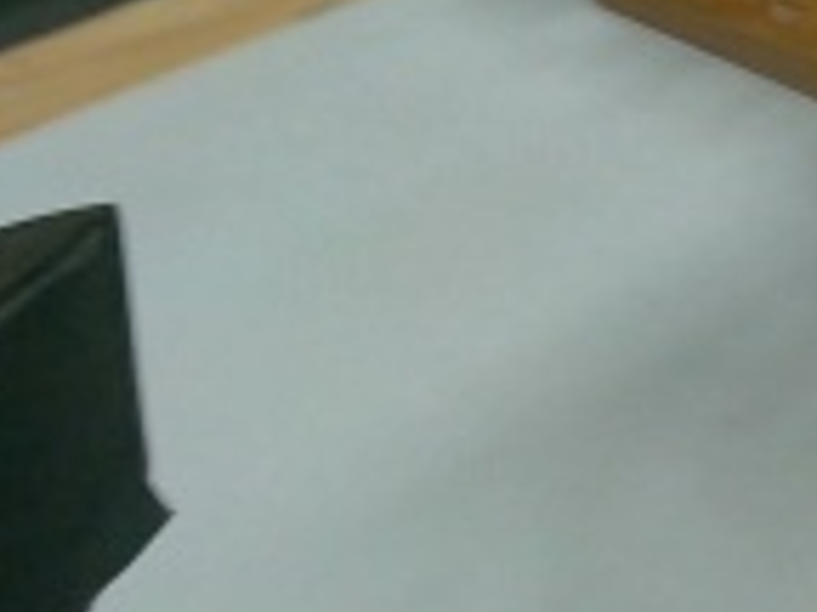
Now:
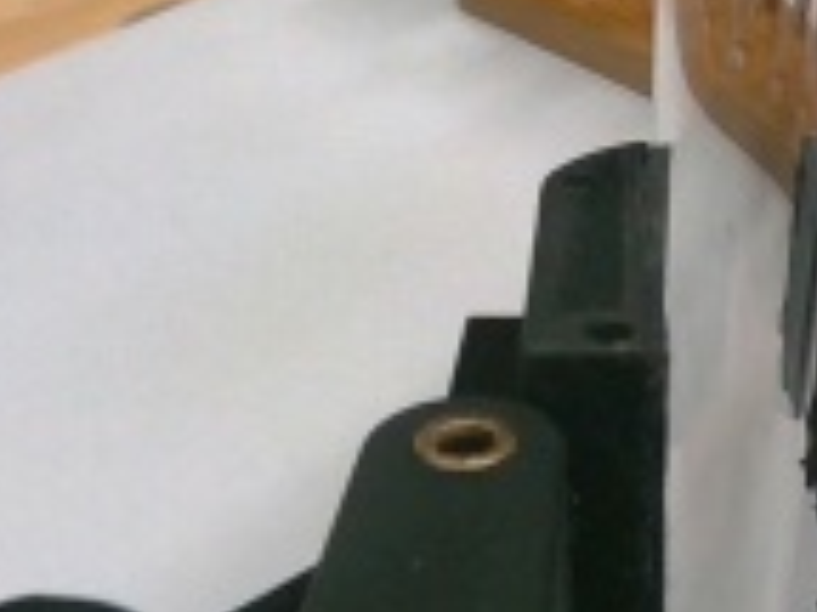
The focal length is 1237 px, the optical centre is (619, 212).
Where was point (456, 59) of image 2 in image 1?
[591, 46]
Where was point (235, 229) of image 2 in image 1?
[404, 186]
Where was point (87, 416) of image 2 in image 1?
[288, 332]
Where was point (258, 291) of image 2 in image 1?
[425, 236]
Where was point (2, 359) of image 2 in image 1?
[216, 287]
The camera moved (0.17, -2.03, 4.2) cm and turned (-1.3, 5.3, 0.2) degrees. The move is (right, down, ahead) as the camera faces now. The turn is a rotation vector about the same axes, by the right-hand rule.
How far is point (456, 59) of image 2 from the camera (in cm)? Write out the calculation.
Match in image 1: (591, 46)
Lens distortion: small
Without the rotation = (591, 46) rotated by (1.3, -5.3, -0.2) degrees = (475, 16)
Disparity in y = 16 − 59 = -43 px
Pixels from centre = 16 − 212 = -196 px
Depth = (focal length × move down − pixels from centre × move ahead) / disparity = (1237 × (-2.03) − (-196) × 4.2) / (-43) = (-2511.11 − (-823.2)) / (-43) = -1687.91 / (-43) = 39.3 cm
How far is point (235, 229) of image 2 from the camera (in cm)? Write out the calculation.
Match in image 1: (404, 186)
Lens distortion: small
Without the rotation = (404, 186) rotated by (1.3, -5.3, -0.2) degrees = (283, 158)
Disparity in y = 158 − 229 = -71 px
Pixels from centre = 158 − 212 = -54 px
Depth = (focal length × move down − pixels from centre × move ahead) / disparity = (1237 × (-2.03) − (-54) × 4.2) / (-71) = (-2511.11 − (-226.8)) / (-71) = -2284.31 / (-71) = 32.2 cm
